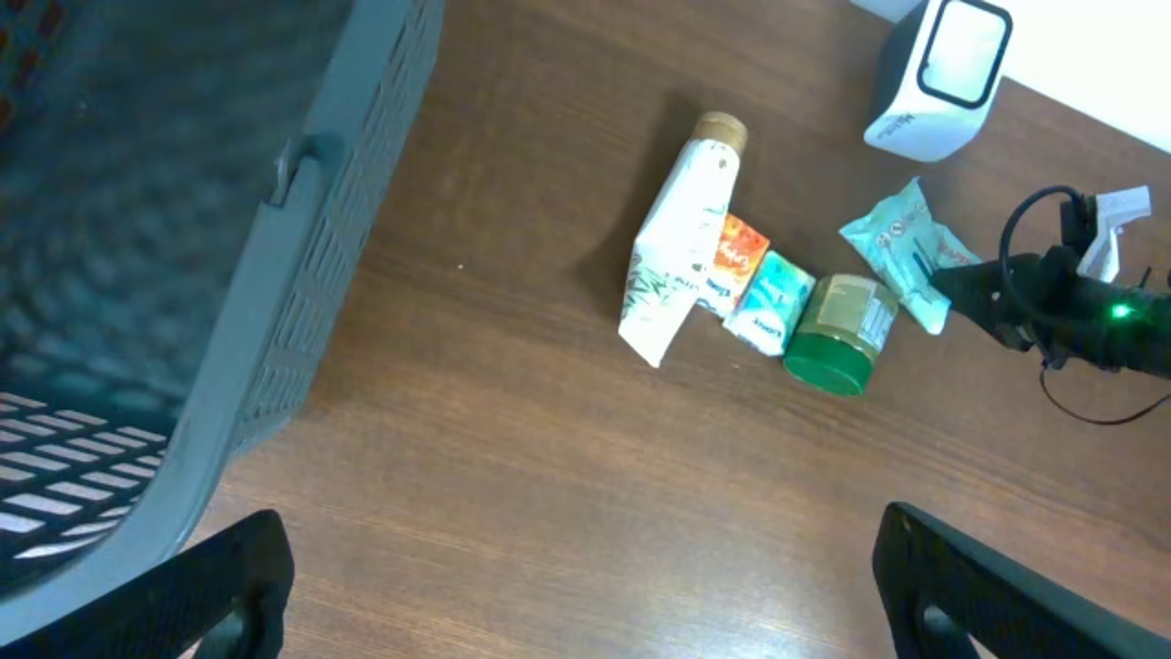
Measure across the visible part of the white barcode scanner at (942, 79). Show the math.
True size ≈ 10.3 cm
Opposite edges: (878, 64), (994, 91)
Apparent size = √((994 − 878)² + (91 − 64)²) = 119 px
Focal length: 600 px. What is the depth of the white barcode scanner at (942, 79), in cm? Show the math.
Depth = focal length × true size ÷ apparent size = 600 × 10.3 ÷ 119 = 51.9 cm
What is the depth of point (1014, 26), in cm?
51.1
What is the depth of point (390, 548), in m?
0.434
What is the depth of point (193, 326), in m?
0.399
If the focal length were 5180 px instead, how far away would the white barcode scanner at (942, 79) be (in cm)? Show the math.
Depth = focal length × true size ÷ apparent size = 5180 × 10.3 ÷ 119 = 448.4 cm
